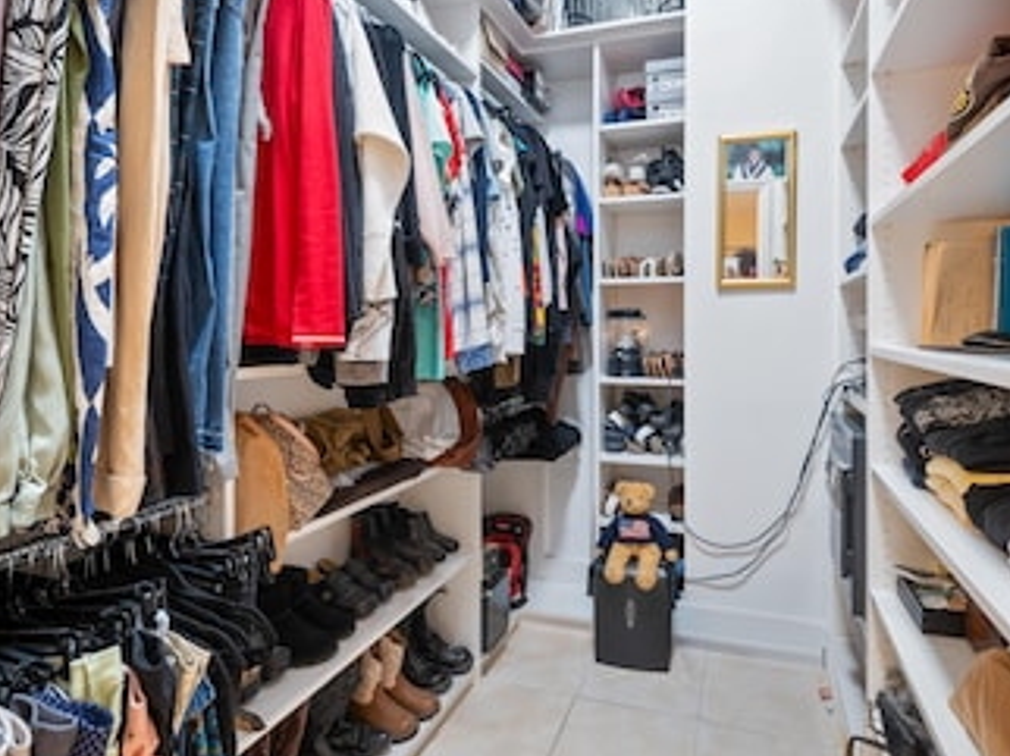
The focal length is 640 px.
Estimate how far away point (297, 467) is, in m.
1.244
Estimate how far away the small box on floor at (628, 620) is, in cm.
201.2
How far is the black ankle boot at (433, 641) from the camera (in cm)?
191.4
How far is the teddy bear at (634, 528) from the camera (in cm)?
212.7
